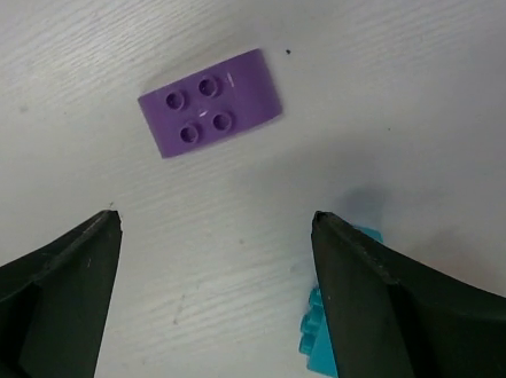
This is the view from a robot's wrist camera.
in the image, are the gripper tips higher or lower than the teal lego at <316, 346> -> higher
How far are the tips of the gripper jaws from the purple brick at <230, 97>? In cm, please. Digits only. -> 6.5
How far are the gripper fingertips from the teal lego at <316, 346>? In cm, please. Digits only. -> 9.5
